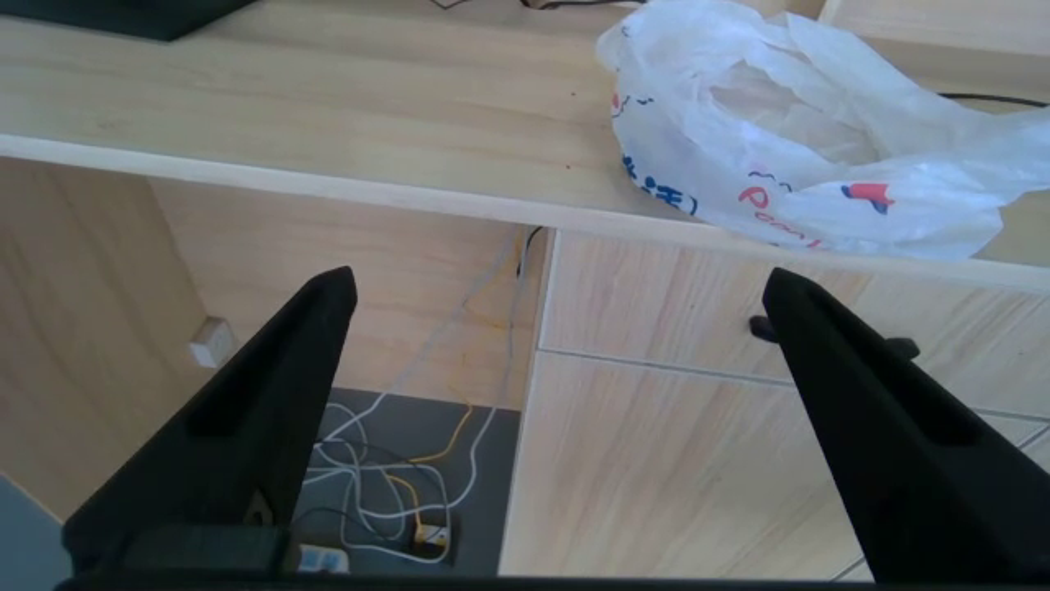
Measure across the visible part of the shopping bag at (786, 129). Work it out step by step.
Actual size ≈ 26.3 cm
Edge pixels: (610, 71), (1008, 204)
Apparent size = sqrt((1008 - 610)^2 + (204 - 71)^2) = 420 px
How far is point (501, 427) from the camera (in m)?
1.324
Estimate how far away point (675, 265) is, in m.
0.400
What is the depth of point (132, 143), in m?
0.389
